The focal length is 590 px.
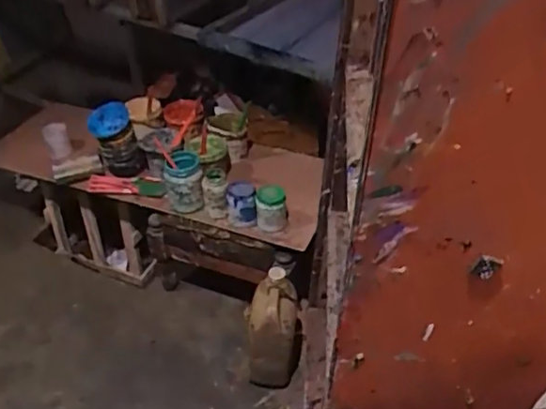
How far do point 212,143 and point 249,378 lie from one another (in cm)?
77.8

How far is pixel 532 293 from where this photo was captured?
0.62 m

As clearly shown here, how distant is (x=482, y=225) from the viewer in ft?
1.87

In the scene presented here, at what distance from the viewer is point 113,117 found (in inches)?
85.73

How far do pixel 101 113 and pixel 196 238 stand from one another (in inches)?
27.06

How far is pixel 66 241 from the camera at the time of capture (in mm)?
2587

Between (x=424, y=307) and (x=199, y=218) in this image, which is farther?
(x=199, y=218)

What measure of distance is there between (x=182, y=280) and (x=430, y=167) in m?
1.77

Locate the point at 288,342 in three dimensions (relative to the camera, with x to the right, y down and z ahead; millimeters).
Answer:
(44, 386, 1639)

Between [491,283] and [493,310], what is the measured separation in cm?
4.6

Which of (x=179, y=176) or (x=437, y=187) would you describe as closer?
(x=437, y=187)

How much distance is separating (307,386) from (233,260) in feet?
1.48

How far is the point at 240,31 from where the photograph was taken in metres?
2.27

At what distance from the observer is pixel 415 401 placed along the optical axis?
0.78 m

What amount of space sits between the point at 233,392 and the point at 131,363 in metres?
0.35

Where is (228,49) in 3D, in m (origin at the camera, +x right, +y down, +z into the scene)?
(-0.183, -0.644, 2.446)

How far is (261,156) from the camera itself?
209.5 centimetres

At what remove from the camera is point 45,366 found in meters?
1.89

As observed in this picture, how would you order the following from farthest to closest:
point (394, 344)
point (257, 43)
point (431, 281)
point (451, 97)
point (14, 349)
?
point (257, 43), point (14, 349), point (394, 344), point (431, 281), point (451, 97)

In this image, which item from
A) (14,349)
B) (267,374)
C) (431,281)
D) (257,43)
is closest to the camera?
(431,281)

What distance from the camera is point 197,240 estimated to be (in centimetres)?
184.8

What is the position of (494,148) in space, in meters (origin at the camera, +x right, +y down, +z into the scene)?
(0.192, -0.048, 0.511)

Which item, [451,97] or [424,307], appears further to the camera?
[424,307]
